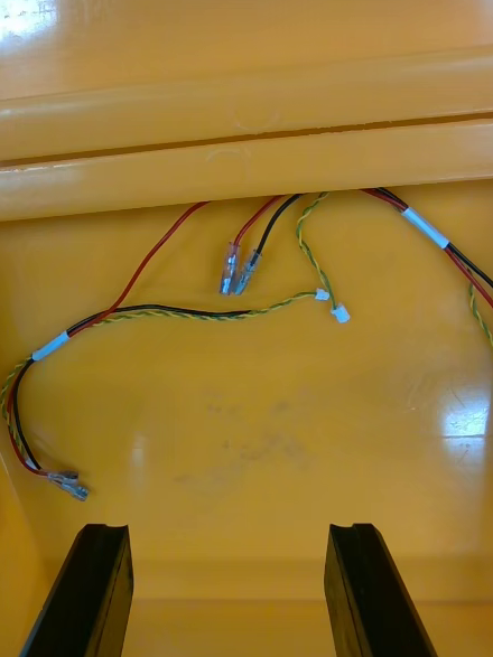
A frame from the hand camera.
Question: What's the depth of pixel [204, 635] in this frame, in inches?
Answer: 11.1 in

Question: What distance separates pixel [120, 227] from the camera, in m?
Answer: 0.191 m

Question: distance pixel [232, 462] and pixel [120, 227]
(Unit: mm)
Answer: 138 mm

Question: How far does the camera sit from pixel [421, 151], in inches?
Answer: 4.6 in

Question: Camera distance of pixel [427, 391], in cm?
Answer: 22.2 cm

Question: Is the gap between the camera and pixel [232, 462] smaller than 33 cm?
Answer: yes

